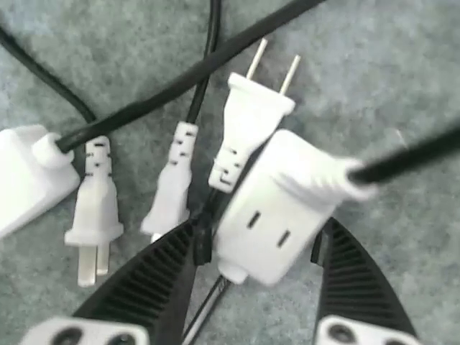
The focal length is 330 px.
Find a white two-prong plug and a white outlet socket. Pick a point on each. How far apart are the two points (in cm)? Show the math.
White two-prong plug: at (251, 116), depth ~ 12.0 cm
White outlet socket: at (277, 208), depth ~ 11.7 cm
Difference in the image plane ~ 3.5 cm
Depth difference = 12.0 - 11.7 = 0.3 cm
Straight-line distance = sqrt(difference in the image plane**2 + depth difference**2) = sqrt(3.5**2 + 0.3**2) = 3.5 cm
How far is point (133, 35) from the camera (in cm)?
13.2
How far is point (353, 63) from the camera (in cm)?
12.7
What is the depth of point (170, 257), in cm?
10.2
